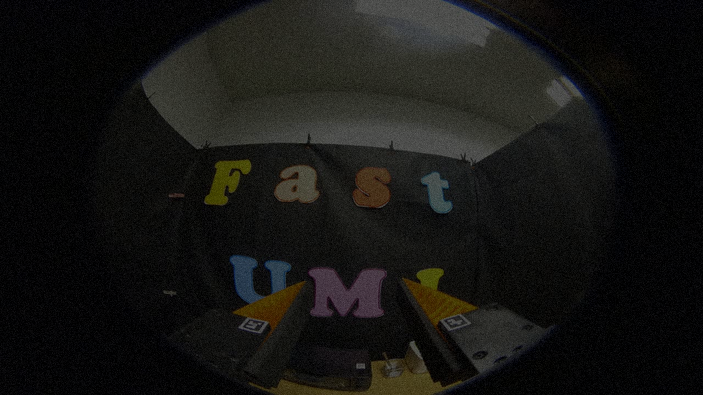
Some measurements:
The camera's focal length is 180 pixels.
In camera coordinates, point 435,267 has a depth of 73.7 cm.
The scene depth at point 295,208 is 79.3 cm.
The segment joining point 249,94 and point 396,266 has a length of 245.6 cm.
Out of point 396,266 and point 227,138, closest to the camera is point 396,266.
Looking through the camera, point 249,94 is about 144.2 cm away.
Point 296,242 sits 73.7 cm from the camera.
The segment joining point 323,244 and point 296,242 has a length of 12.3 cm.
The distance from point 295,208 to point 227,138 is 130.0 cm.
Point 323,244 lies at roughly 74.5 cm from the camera.
